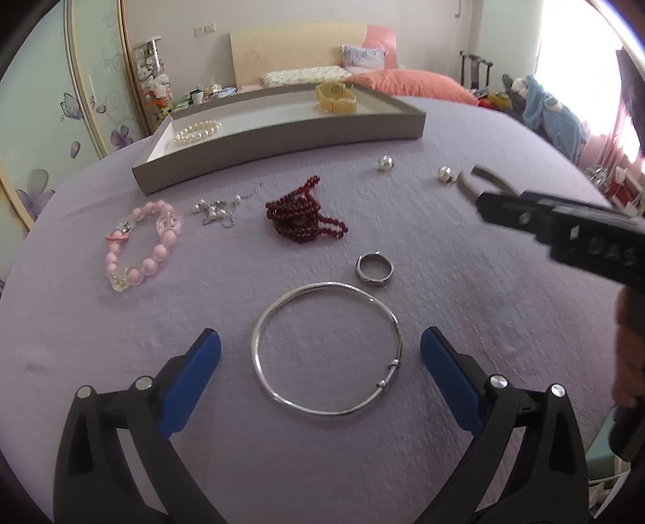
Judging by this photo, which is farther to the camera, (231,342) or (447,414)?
(231,342)

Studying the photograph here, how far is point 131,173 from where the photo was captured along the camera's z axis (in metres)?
0.24

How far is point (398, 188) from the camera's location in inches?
7.64

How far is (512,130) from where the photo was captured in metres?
0.37

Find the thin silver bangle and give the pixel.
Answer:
[327, 349]

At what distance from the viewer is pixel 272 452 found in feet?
0.27

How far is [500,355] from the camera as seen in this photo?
0.10 m

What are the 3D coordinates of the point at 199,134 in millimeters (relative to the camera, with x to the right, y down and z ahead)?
(-163, -173, 270)

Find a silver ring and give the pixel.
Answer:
[374,270]

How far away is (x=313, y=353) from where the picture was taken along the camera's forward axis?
11.3cm

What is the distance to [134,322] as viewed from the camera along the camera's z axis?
11.9 centimetres

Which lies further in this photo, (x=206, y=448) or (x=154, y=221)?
(x=154, y=221)

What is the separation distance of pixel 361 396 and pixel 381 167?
0.608 feet

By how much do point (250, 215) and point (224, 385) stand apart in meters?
0.12

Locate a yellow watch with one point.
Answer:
[336,97]

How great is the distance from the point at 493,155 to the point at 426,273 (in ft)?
0.85

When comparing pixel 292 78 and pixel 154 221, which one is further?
pixel 292 78

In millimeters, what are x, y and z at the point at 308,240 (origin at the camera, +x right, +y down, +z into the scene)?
(-9, -14, 157)

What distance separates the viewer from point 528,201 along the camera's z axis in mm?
85

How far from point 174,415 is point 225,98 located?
0.42m

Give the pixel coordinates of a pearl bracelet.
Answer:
(197, 131)

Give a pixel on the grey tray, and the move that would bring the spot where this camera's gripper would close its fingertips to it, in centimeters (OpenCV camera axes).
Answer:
(277, 138), offset (-4.2, -15.4, 8.3)
